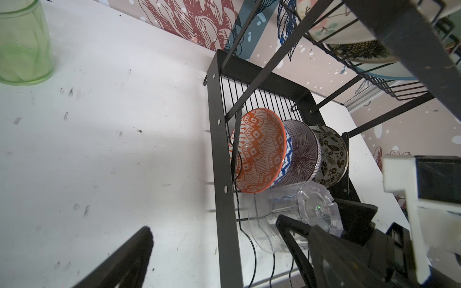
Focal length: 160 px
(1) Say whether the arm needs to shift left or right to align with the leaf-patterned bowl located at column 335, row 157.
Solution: Right.
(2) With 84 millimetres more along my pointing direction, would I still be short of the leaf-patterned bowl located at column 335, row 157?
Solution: Yes.
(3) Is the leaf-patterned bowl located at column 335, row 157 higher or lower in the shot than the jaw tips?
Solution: Higher.
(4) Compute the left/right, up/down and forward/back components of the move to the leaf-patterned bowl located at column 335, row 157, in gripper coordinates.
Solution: 206 millimetres right, 79 millimetres down, 200 millimetres forward.
